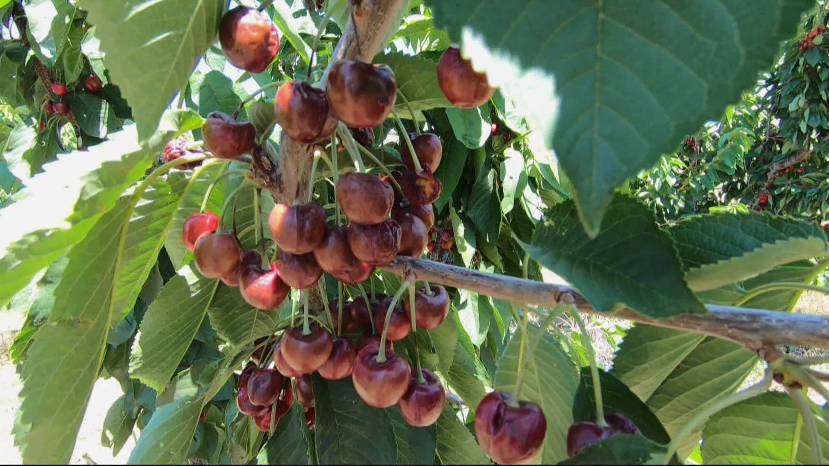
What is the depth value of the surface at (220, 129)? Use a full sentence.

The distance from the camera to the surface at (220, 129) is 0.263 metres.

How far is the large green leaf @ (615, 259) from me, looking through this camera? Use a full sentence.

Looking through the camera, the large green leaf @ (615, 259) is about 0.240 metres away.

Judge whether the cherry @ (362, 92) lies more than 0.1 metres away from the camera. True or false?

true

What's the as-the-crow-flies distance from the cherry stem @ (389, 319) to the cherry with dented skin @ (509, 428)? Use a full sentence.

The 3D distance between the cherry stem @ (389, 319) and the cherry with dented skin @ (509, 428) comes to 0.071 metres.

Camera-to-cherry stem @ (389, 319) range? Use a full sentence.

From the look of it, the cherry stem @ (389, 319) is 0.278 metres from the camera.

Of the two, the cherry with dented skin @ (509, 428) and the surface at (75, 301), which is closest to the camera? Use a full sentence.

Comparing how far the cherry with dented skin @ (509, 428) and the surface at (75, 301) are from the camera, the nearer is the cherry with dented skin @ (509, 428).

